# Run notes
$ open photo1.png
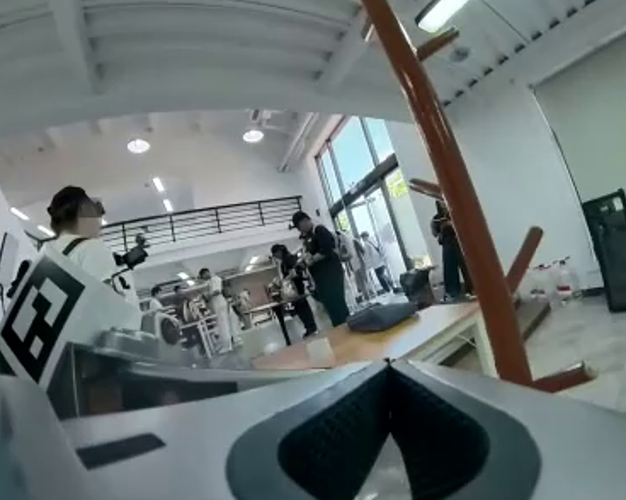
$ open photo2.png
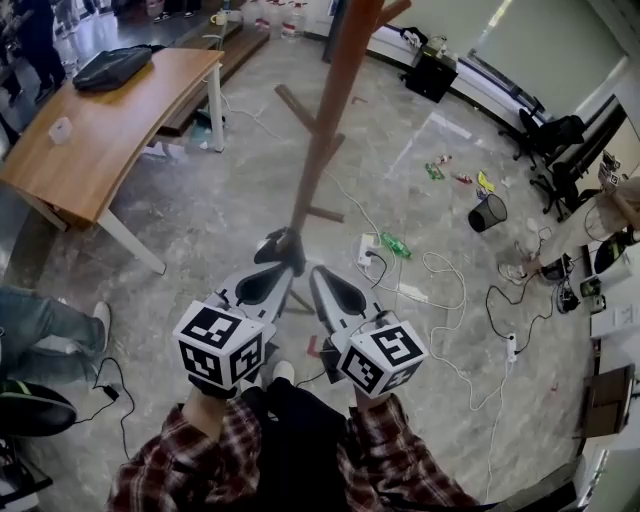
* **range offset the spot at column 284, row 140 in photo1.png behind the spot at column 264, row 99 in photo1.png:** 624 cm
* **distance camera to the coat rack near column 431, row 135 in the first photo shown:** 22 cm
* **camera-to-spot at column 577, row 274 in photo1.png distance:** 187 cm
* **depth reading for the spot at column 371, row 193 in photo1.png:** 579 cm
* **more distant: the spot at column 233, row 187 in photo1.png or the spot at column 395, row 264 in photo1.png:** the spot at column 233, row 187 in photo1.png
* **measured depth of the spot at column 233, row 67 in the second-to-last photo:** 199 cm
